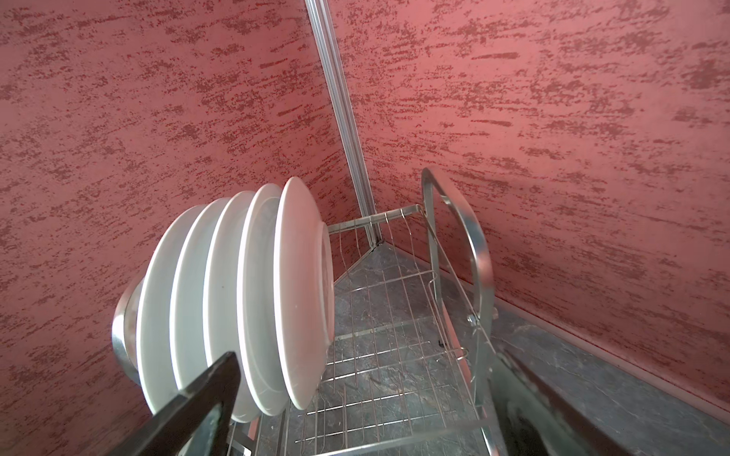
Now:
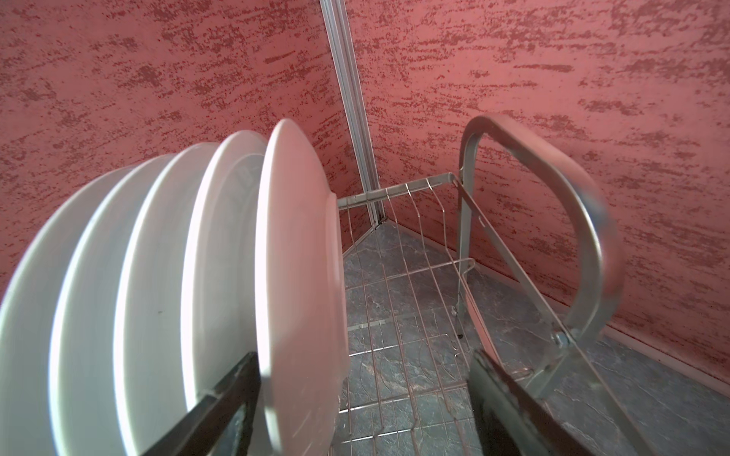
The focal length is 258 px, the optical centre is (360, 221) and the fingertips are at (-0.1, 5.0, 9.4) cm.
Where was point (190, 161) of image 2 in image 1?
[237, 203]
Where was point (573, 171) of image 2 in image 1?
[467, 210]
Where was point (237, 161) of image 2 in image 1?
[263, 202]
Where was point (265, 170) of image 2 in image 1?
[280, 210]
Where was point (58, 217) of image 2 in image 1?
[168, 240]
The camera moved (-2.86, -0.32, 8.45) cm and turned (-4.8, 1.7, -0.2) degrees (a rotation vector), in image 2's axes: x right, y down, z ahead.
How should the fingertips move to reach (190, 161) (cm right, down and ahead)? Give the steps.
Same point in image 1: (237, 203)
Lens distortion: small
With the camera's turn undone = (237, 203) rotated by (4.8, -1.7, 0.2) degrees = (226, 180)
Disparity in x = 226 - 190 = 36 px
Pixels from centre = 226 - 360 = -134 px
Depth = (focal length · move right - pixels from centre · move ahead) / disparity = (258 · (-2.86) - (-134) · 8.45) / 36 = (-737.88 - (-1132.3)) / 36 = 394.42 / 36 = 11.0 cm
Right of the camera = (x - centre x) · depth / focal length = (190 - 360) · 11.0 / 258 = -7.2 cm
Down from the camera = (y - centre y) · depth / focal length = (161 - 221) · 11.0 / 258 = -2.6 cm
Offset = (right, down, depth) - fingertips = (-7.2, -2.6, 11.0) - (-0.1, 5.0, 9.4) = (-7.1, -7.6, 1.6) cm
Is that point where the fingertips would close? no
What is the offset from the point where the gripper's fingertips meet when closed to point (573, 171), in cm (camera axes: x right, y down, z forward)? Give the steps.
Same point in image 1: (467, 210)
Lens distortion: small
With the camera's turn undone = (467, 210) rotated by (4.8, -1.7, 0.2) degrees = (459, 189)
Disparity in x = 459 - 573 = -114 px
Pixels from centre = 459 - 360 = 99 px
Depth = (focal length · move right - pixels from centre · move ahead) / disparity = (258 · (-2.86) - 99 · 8.45) / (-114) = (-737.88 - 836.55) / (-114) = -1574.43 / (-114) = 13.8 cm
Right of the camera ≈ 11.4 cm
Down from the camera ≈ -2.5 cm
Offset = (right, down, depth) - fingertips = (11.4, -2.5, 13.8) - (-0.1, 5.0, 9.4) = (11.5, -7.5, 4.4) cm
Is that point where the fingertips would close? no
